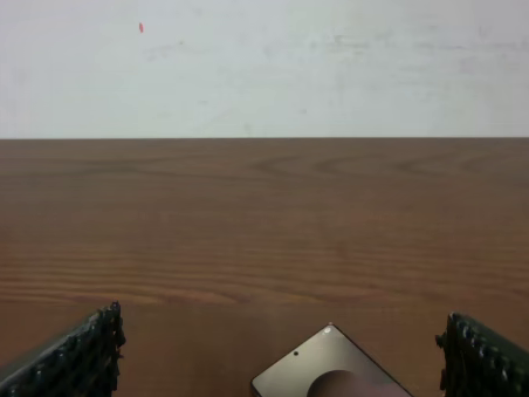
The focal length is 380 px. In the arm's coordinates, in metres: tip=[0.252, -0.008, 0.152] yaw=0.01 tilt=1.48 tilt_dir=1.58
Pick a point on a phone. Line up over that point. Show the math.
Phone: at (328, 376)
Where the gripper would land: below the picture
Error right in the picture ≈ 0.027 m
Error up in the picture ≈ 0.092 m
Picture right, in the arm's axes = (cos(yaw), sin(yaw)) = (cos(0.01), sin(0.01)) = (1.000, 0.010)
Picture up, in the arm's axes = (-sin(yaw), cos(yaw)) = (-0.010, 1.000)
Move = error right × picture right + error up × picture up = 0.027 × (1.000, 0.010) + 0.092 × (-0.010, 1.000) = (0.026, 0.092) m
Target = tip + move = (0.252, -0.008) + (0.026, 0.092) = (0.278, 0.084) m
Length of the move = √(0.026² + 0.092²) = 0.096 m
Lined up before the move (within 0.02 m)? 0.096 ≥ 0.02, so no
